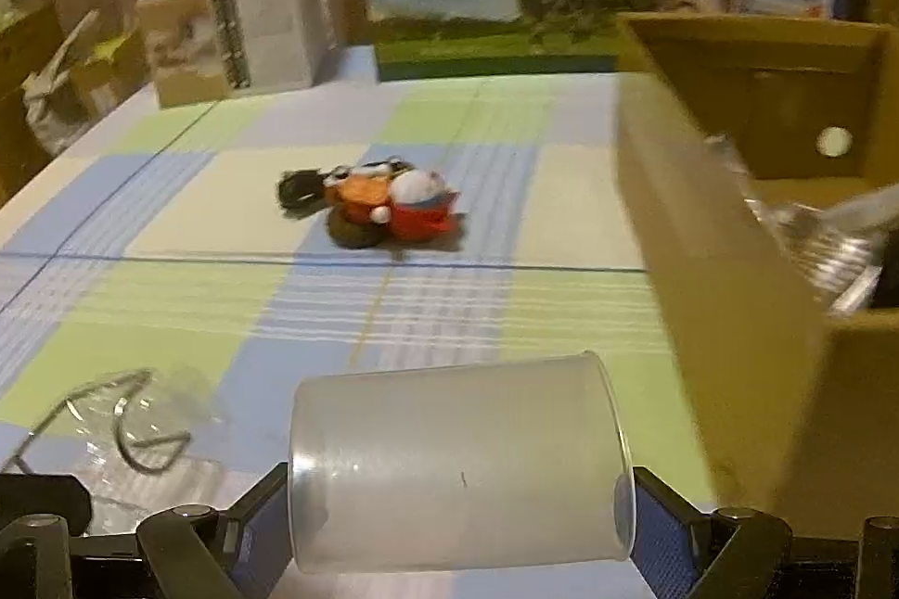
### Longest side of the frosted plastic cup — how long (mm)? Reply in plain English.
The physical length of the frosted plastic cup comes to roughly 63mm.

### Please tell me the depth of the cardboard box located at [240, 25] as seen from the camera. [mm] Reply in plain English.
Along the camera's viewing axis, the cardboard box located at [240, 25] is 646mm out.

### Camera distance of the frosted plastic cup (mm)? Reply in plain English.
The frosted plastic cup sits 126mm from the camera.

